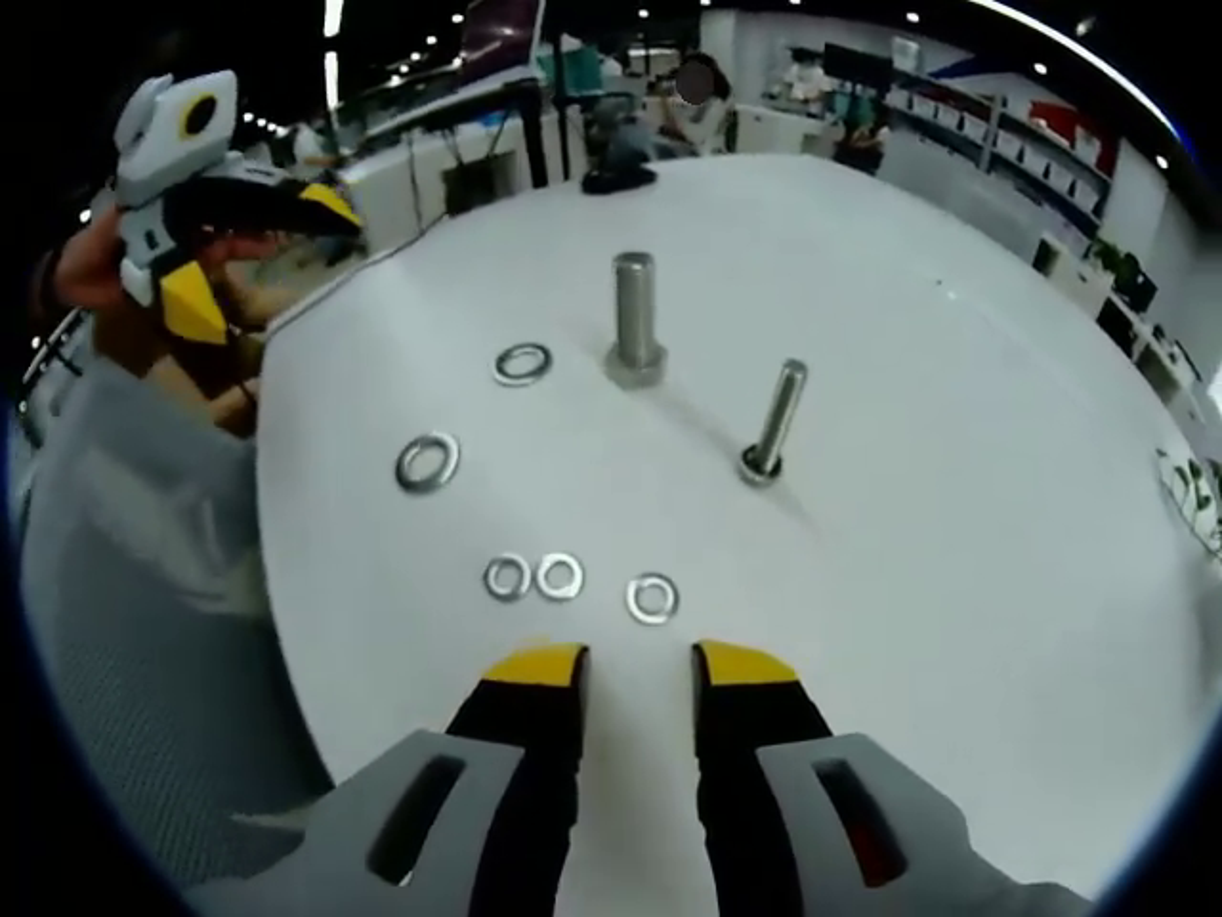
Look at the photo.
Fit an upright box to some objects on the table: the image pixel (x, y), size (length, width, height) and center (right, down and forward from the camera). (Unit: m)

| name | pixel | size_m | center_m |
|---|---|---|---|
| silver metal screw | [760, 463] | [0.017, 0.012, 0.060] | [0.062, -0.010, 0.146] |

